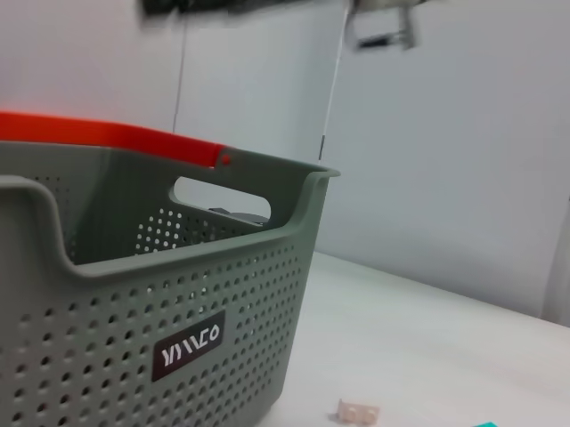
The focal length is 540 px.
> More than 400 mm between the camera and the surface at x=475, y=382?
Yes
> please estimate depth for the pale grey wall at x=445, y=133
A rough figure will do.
861 mm
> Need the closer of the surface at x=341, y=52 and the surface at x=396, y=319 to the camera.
The surface at x=396, y=319
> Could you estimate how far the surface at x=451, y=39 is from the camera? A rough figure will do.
842 mm
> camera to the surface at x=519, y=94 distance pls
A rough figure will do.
812 mm
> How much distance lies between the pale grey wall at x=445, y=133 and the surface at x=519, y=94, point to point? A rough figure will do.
117 mm
